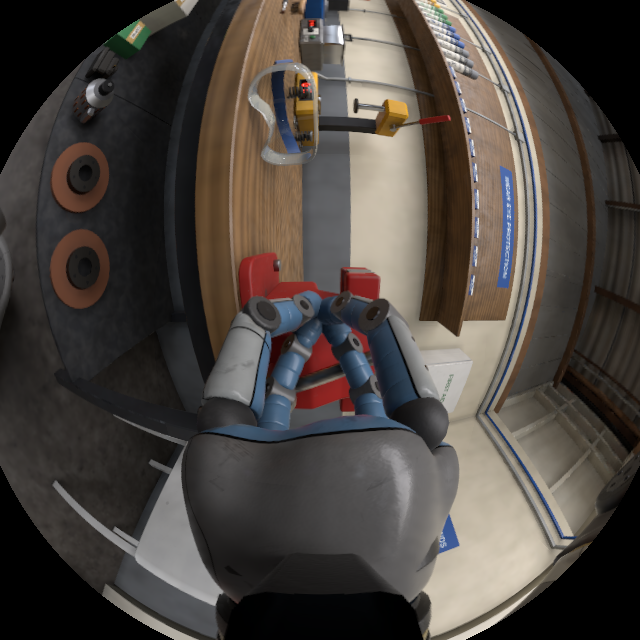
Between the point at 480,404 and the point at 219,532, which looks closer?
the point at 219,532

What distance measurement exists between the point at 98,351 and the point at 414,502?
874 millimetres

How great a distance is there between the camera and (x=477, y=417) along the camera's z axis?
120.1 centimetres

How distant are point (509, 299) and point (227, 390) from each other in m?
1.428

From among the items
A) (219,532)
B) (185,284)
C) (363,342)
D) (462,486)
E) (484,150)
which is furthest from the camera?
(462,486)

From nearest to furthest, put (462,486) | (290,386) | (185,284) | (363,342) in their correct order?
(290,386)
(363,342)
(185,284)
(462,486)

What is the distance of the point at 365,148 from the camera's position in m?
0.682

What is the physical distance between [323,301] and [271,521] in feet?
0.335

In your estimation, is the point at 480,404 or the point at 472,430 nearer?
the point at 472,430

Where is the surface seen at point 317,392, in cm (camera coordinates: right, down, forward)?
(-0.2, 5.9, 16.5)

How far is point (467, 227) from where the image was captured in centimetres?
63.2

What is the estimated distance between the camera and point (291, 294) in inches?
9.13

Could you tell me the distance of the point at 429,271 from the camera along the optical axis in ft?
2.820

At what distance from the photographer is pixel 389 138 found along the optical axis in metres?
0.655

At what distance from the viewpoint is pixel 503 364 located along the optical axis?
107.3 centimetres

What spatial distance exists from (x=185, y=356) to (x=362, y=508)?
4.281 feet

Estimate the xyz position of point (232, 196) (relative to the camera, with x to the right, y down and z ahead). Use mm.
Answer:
(-77, -109, 153)

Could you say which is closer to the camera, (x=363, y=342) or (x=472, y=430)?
(x=363, y=342)

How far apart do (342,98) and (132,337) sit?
4.503 ft

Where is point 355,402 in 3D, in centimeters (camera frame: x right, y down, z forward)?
(1.8, 4.2, 10.2)

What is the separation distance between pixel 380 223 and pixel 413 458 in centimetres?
92.0

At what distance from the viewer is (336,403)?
114.1 centimetres

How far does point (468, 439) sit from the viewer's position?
1.051 metres
